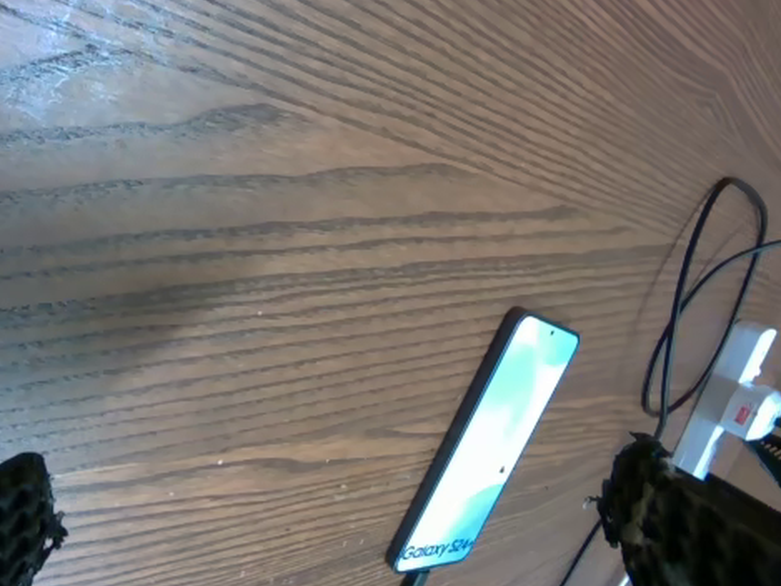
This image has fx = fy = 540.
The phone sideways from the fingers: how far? Right by 11.3 centimetres.
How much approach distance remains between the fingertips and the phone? 17.1 centimetres.
